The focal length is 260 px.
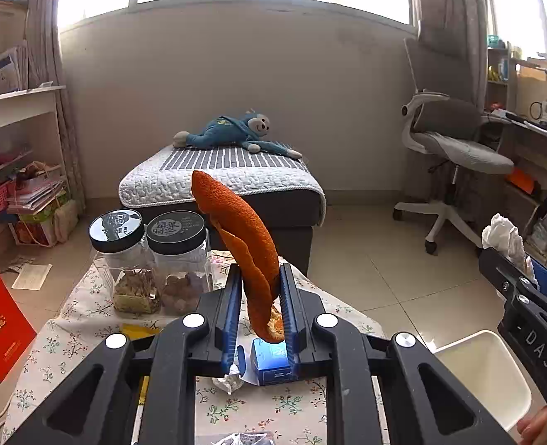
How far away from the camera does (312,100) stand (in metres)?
1.128

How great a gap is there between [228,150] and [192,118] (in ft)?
1.296

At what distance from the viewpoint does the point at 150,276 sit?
0.367 meters

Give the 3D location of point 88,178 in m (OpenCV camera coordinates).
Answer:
(-1.006, -0.230, 1.114)

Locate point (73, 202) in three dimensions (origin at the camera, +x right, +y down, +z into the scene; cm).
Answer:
(-100.1, -8.6, 99.2)

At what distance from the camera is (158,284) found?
1.179ft

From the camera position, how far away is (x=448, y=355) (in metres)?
0.556

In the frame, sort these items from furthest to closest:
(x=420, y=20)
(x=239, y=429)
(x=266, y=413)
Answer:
(x=420, y=20) → (x=266, y=413) → (x=239, y=429)

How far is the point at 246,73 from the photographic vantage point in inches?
40.30

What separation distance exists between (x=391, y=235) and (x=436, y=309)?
48.4 cm

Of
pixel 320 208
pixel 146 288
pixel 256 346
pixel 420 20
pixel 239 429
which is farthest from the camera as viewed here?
pixel 420 20

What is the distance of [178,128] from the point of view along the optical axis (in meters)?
1.096

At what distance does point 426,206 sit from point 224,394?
129.4cm

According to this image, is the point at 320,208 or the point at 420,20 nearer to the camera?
the point at 320,208

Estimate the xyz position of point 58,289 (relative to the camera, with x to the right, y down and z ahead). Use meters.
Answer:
(-0.799, 0.268, 0.681)

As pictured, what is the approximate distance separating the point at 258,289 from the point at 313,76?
1.219 meters

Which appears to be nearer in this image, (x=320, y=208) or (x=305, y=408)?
(x=305, y=408)

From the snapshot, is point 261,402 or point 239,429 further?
point 261,402

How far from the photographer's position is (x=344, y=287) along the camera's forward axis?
2.769ft

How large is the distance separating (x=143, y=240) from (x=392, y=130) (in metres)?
1.357

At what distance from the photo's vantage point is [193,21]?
0.856 metres

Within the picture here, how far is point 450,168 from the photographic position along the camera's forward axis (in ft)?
3.656

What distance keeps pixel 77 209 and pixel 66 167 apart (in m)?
0.224
